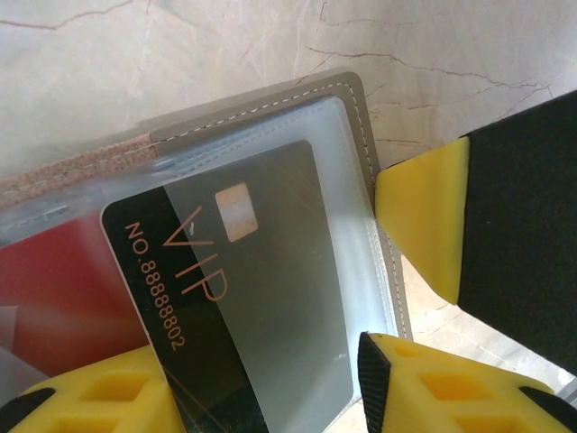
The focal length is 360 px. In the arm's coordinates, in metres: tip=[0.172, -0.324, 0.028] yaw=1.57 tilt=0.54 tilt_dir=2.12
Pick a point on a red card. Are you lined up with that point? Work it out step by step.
Red card: pixel (54, 280)
Going straight down, the gripper lands at: (286, 351)
Gap right in the picture ≈ -0.049 m
Gap up in the picture ≈ 0.027 m
Picture right, in the arm's axes = (cos(yaw), sin(yaw)) = (cos(1.57), sin(1.57)) = (0.001, 1.000)
Picture up, in the arm's axes = (-sin(yaw), cos(yaw)) = (-1.000, 0.001)
Move = gap right × picture right + gap up × picture up = -0.049 × (0.001, 1.000) + 0.027 × (-1.000, 0.001) = (-0.027, -0.049) m
New position = tip + move = (0.172, -0.324) + (-0.027, -0.049) = (0.145, -0.373) m
Length of the move = √((-0.027)² + (-0.049)²) = 0.056 m
Lined up (within 0.02 m)? 0.056 ≥ 0.02, so no
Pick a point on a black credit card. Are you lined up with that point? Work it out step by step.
Black credit card: pixel (270, 298)
Going straight down, the gripper lands at: (286, 351)
Gap right in the picture ≈ -0.005 m
Gap up in the picture ≈ 0.017 m
Picture right, in the arm's axes = (cos(yaw), sin(yaw)) = (cos(1.57), sin(1.57)) = (0.001, 1.000)
Picture up, in the arm's axes = (-sin(yaw), cos(yaw)) = (-1.000, 0.001)
Move = gap right × picture right + gap up × picture up = -0.005 × (0.001, 1.000) + 0.017 × (-1.000, 0.001) = (-0.017, -0.005) m
New position = tip + move = (0.172, -0.324) + (-0.017, -0.005) = (0.155, -0.329) m
Length of the move = √((-0.017)² + (-0.005)²) = 0.018 m
Lined up (within 0.02 m)? 0.018 < 0.02, so yes
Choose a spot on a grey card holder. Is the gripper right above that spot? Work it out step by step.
Grey card holder: pixel (356, 117)
Going straight down, the gripper lands at: (286, 351)
Gap right in the picture ≈ 0.028 m
Gap up in the picture ≈ 0.061 m
Picture right, in the arm's axes = (cos(yaw), sin(yaw)) = (cos(1.57), sin(1.57)) = (0.001, 1.000)
Picture up, in the arm's axes = (-sin(yaw), cos(yaw)) = (-1.000, 0.001)
Move = gap right × picture right + gap up × picture up = 0.028 × (0.001, 1.000) + 0.061 × (-1.000, 0.001) = (-0.061, 0.028) m
New position = tip + move = (0.172, -0.324) + (-0.061, 0.028) = (0.111, -0.296) m
Length of the move = √((-0.061)² + 0.028²) = 0.067 m
Lined up (within 0.02 m)? 0.067 ≥ 0.02, so no
